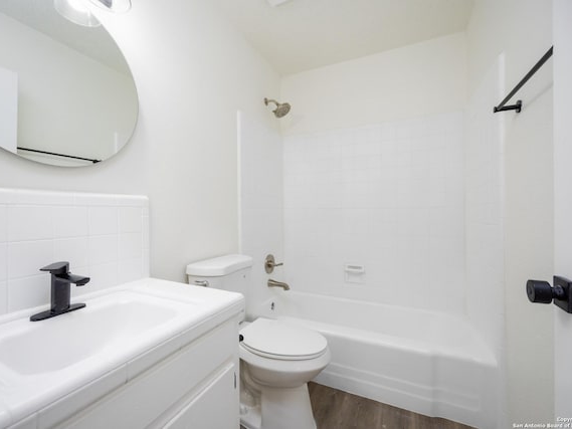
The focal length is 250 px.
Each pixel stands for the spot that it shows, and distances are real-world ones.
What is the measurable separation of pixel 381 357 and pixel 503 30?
1824mm

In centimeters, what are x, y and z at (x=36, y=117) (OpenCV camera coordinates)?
(-81, -32, 77)

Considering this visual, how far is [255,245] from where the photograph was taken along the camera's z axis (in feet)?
6.35

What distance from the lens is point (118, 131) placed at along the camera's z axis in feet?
3.29

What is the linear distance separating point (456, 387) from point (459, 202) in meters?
1.18

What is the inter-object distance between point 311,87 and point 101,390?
2.47 metres

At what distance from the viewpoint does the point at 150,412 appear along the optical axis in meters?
0.53

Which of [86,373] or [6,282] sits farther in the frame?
[6,282]

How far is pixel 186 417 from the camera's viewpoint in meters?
0.62

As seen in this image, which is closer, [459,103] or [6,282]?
[6,282]

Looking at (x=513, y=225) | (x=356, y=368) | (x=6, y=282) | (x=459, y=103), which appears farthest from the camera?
(x=459, y=103)

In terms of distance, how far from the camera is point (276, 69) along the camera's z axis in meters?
2.29

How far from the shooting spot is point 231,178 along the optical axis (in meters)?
1.69

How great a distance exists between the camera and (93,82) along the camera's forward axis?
934 mm

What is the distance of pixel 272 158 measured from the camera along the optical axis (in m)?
2.22

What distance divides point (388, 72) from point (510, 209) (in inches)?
56.2

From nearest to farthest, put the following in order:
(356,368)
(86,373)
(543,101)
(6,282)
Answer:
(86,373) < (6,282) < (543,101) < (356,368)

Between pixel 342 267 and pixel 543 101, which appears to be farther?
pixel 342 267

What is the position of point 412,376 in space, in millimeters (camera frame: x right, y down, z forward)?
(713, 917, 1428)

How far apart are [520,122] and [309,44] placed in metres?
1.50

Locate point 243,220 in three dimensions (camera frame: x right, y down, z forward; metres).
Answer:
(-0.31, 0.04, 1.79)

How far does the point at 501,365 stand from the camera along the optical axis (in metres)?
1.25

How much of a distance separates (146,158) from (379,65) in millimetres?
1971
